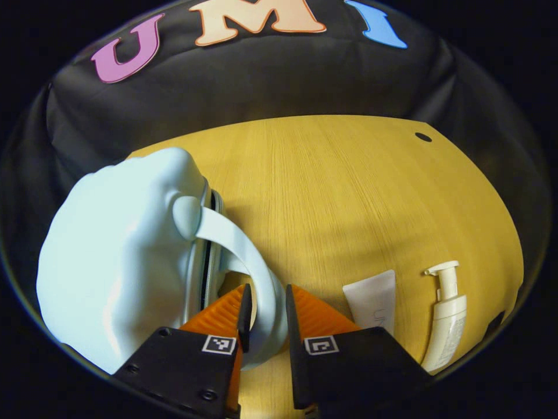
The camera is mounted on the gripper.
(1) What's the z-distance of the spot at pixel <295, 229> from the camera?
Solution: 24 centimeters
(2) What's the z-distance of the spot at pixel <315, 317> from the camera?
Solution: 9 centimeters
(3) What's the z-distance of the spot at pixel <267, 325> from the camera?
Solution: 10 centimeters
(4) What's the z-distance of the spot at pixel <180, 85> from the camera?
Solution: 36 centimeters
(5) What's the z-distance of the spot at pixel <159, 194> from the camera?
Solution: 12 centimeters
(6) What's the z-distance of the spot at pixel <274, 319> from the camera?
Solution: 11 centimeters
